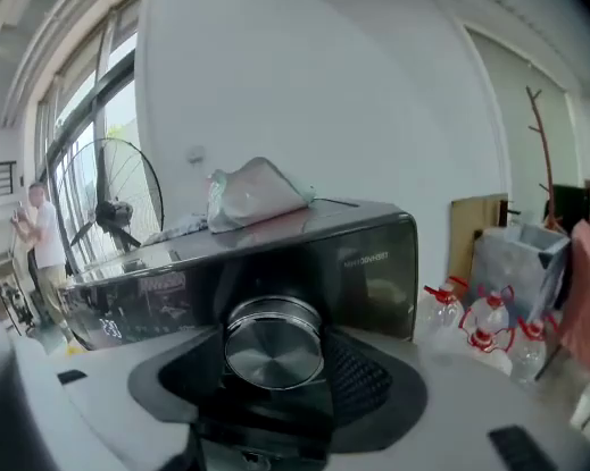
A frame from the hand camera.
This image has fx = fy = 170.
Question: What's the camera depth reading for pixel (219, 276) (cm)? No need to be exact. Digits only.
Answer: 9

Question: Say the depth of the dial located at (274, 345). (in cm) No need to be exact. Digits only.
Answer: 8

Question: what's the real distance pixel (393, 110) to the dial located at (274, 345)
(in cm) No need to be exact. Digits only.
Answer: 128

